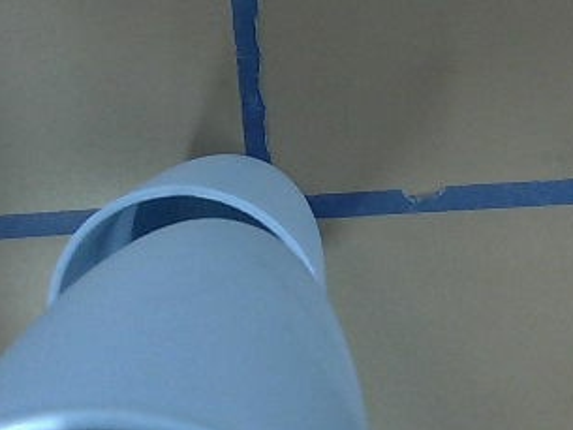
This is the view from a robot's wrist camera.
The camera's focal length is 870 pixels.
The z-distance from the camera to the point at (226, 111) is 334mm.
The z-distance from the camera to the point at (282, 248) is 202mm.
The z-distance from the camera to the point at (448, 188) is 332mm.
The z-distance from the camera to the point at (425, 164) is 330mm.
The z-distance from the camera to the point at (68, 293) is 161mm.
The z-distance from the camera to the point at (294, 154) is 335mm.
